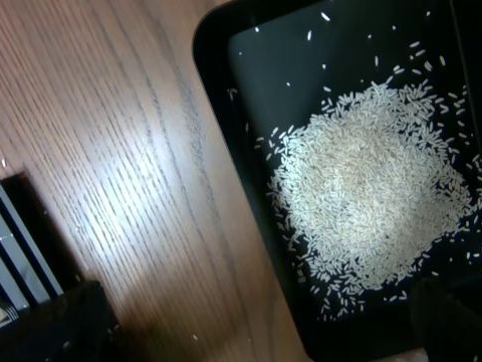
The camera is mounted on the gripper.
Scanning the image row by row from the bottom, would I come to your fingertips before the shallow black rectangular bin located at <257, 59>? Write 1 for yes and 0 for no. 1
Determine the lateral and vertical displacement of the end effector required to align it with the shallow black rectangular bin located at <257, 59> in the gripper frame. right: 0.1 centimetres, then up: 4.8 centimetres
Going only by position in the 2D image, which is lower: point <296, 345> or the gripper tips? point <296, 345>
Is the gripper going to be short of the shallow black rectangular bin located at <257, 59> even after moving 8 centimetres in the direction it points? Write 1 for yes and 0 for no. 1
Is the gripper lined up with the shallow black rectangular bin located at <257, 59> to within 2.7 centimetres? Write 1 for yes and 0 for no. 0
